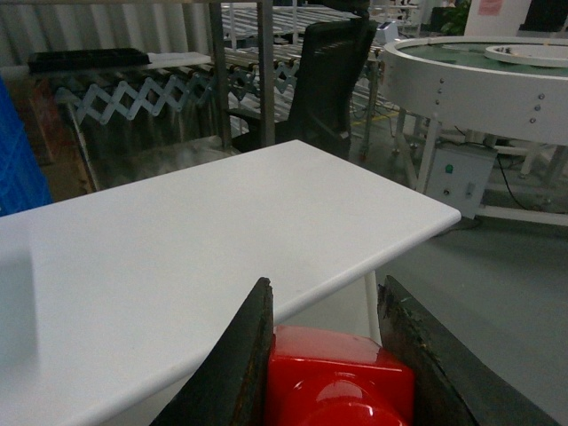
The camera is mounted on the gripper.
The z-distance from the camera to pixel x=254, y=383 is 73 millimeters.
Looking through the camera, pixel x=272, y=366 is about 74 millimeters away.
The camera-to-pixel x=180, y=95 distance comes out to 1733 millimeters.
